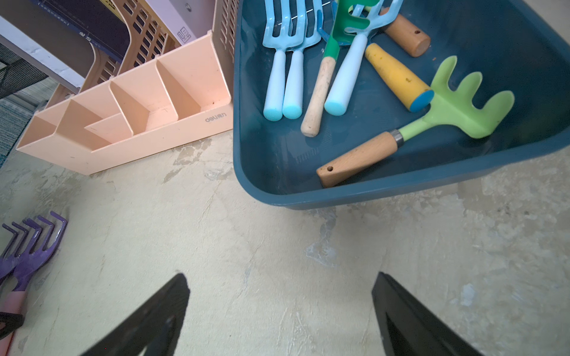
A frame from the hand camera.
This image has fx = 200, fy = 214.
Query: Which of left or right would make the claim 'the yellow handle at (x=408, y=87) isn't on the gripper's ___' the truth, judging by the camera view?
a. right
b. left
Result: b
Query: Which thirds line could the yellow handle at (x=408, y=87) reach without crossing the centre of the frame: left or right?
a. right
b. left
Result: a
